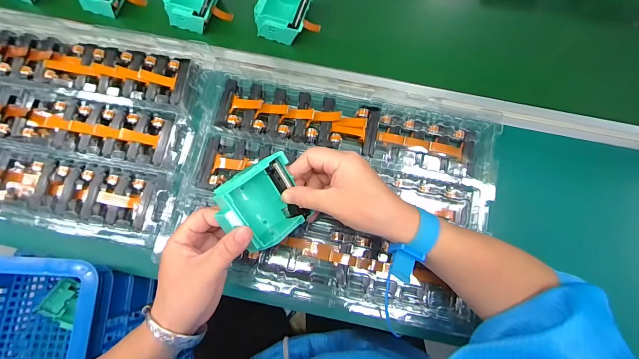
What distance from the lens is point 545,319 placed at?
0.264 m

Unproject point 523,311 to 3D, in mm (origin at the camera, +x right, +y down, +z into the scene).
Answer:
(188, 121, 288)

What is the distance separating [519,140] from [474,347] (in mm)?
524

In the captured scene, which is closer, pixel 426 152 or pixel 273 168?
pixel 273 168

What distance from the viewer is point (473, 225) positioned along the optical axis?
0.385 meters

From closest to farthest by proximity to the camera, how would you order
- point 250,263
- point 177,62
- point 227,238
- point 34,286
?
point 227,238
point 250,263
point 177,62
point 34,286

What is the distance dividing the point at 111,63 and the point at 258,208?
0.306 meters

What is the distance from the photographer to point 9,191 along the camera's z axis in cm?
39.2

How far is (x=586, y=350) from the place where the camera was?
9.07 inches

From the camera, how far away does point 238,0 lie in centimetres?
50.4

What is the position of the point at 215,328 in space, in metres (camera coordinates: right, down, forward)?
(-0.193, 0.274, 0.575)

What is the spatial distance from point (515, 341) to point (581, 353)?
4.2 cm

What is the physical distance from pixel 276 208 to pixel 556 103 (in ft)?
2.021

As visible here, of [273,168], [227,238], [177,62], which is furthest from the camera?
[177,62]

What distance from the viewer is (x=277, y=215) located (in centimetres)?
32.7

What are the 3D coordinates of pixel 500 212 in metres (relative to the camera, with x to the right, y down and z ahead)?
(0.436, 0.080, 0.752)

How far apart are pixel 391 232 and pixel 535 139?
520 mm

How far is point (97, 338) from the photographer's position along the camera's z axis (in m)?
0.362

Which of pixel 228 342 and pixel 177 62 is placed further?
pixel 228 342

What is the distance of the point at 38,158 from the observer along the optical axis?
0.397 metres

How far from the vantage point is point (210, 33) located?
48.9 centimetres

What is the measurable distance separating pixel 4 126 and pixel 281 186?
0.394 meters

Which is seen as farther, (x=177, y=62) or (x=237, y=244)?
(x=177, y=62)
